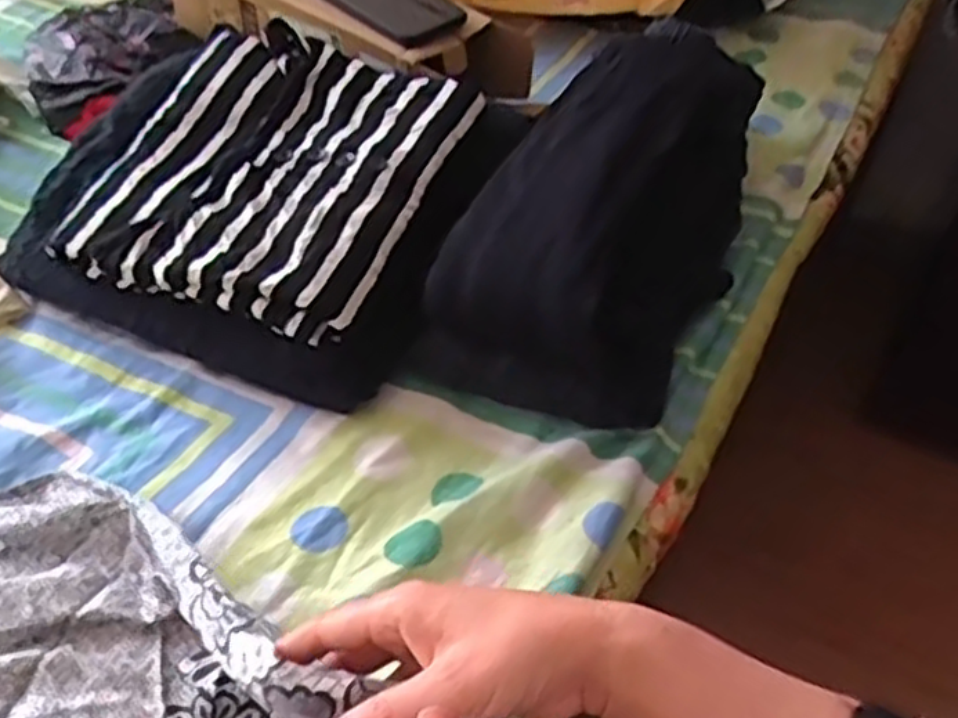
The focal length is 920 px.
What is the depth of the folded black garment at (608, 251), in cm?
65.7
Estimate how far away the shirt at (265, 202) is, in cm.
64.7
